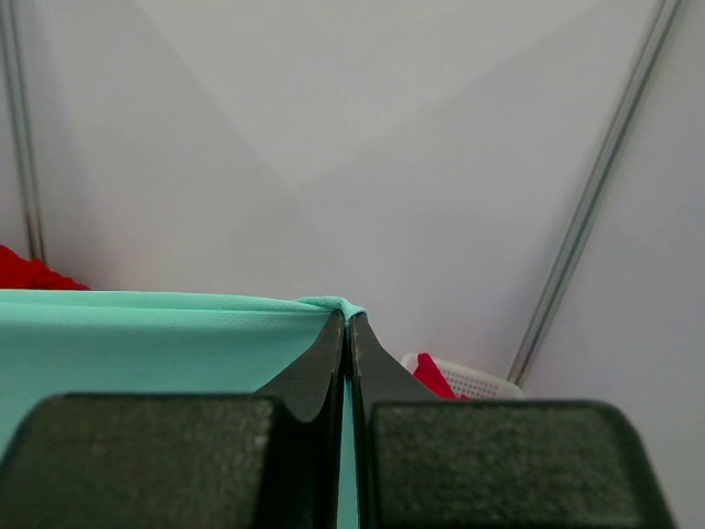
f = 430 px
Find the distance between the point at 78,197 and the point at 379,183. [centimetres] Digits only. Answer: 72
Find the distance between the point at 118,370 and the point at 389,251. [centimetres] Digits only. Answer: 75
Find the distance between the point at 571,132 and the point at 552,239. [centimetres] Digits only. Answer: 20
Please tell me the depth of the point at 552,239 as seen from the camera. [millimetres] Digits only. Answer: 817
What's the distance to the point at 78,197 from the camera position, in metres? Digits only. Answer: 1.01
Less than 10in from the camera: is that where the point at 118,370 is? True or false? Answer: True
